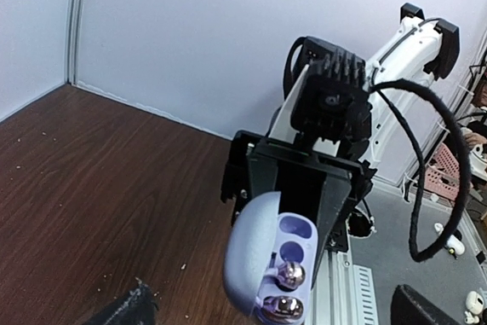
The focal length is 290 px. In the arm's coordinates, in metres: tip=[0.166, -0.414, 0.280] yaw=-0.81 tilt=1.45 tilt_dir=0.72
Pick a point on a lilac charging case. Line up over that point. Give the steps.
Lilac charging case: at (266, 239)
Where the gripper would land: below the image
Offset right in the image ≈ -0.004 m
Offset up in the image ≈ 0.030 m
Image right, in the arm's axes = (cos(yaw), sin(yaw)) = (cos(-0.81), sin(-0.81)) = (0.689, -0.724)
Image up, in the arm's axes = (-sin(yaw), cos(yaw)) = (0.724, 0.689)
Move = offset right * image right + offset up * image up = -0.004 * (0.689, -0.724) + 0.030 * (0.724, 0.689) = (0.019, 0.024) m
New position = tip + move = (0.166, -0.414) + (0.019, 0.024) = (0.185, -0.390) m
Length of the move = sqrt(0.019^2 + 0.024^2) = 0.031 m
Lined up already (within 0.02 m)? 0.031 >= 0.02, so no
